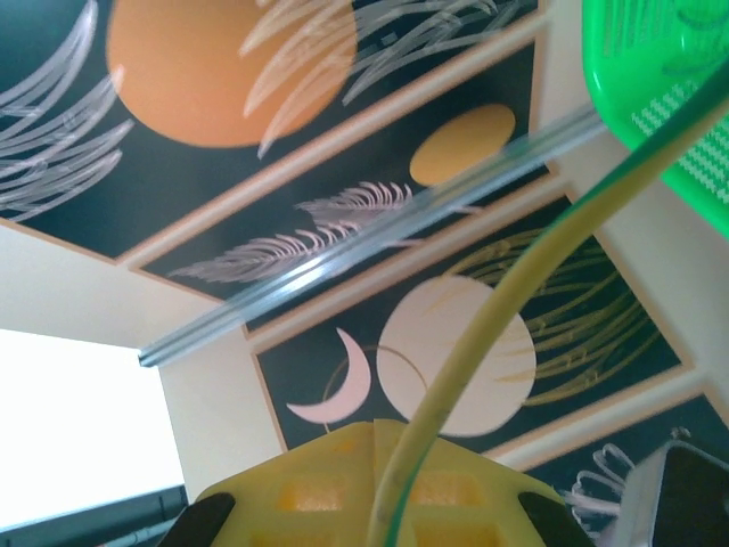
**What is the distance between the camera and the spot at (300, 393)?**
78.6cm

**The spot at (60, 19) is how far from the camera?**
32.8cm

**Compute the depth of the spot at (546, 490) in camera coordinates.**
6.3cm

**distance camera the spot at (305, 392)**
78.4cm

